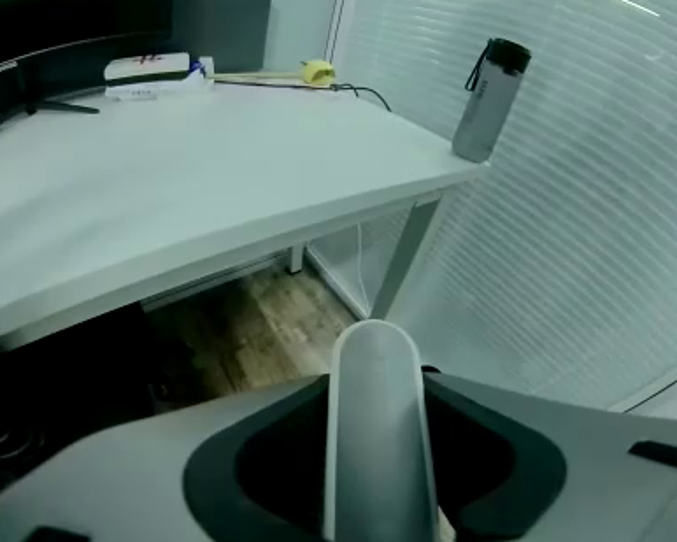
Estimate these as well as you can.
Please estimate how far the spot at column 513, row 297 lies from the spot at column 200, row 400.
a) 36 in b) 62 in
a
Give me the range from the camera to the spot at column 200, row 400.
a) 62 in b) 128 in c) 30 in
c
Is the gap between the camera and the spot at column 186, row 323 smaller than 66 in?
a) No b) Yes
b
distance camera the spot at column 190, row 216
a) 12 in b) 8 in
b
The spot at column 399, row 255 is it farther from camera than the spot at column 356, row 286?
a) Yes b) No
b
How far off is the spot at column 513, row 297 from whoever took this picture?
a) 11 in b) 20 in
b
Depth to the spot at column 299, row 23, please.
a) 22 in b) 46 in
a
